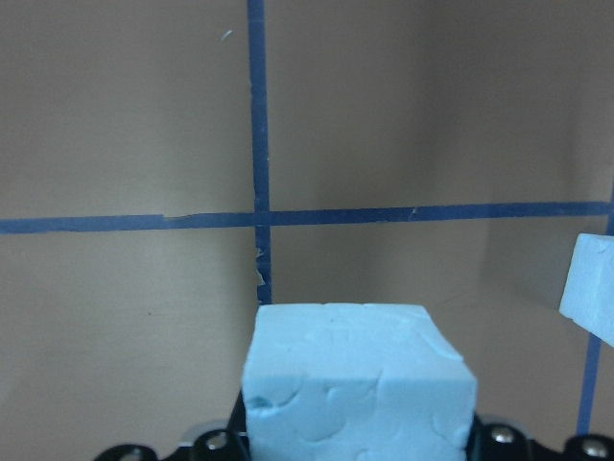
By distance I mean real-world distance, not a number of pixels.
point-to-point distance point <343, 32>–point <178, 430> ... 29.2 centimeters.
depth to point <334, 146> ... 28.1 centimeters.
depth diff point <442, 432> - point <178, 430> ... -21.1 centimeters.
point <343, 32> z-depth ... 26.6 centimeters.
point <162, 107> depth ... 27.1 centimeters.
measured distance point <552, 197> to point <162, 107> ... 25.7 centimeters.
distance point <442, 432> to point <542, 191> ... 23.2 centimeters.
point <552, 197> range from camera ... 29.4 centimeters.
